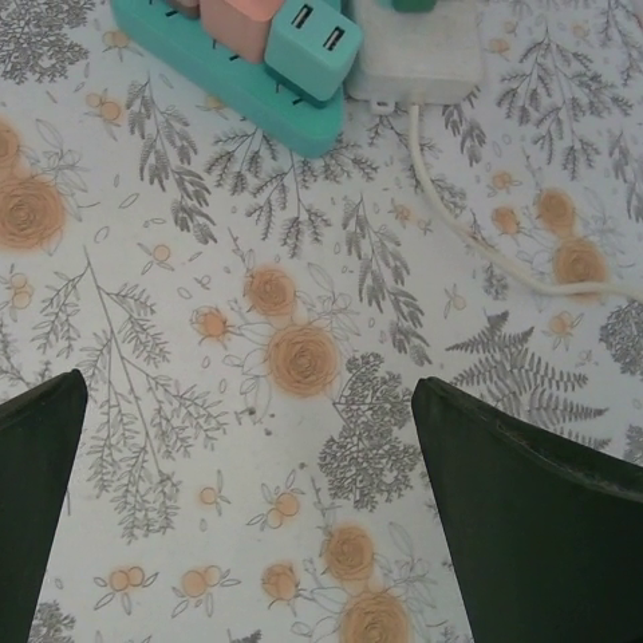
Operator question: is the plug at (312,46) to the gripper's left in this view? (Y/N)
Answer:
N.
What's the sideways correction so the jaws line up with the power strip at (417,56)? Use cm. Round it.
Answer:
10 centimeters to the right.
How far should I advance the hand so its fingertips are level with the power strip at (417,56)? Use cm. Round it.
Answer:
Approx. 24 centimeters.
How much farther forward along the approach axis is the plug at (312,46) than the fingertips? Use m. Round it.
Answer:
Approx. 0.17 meters.
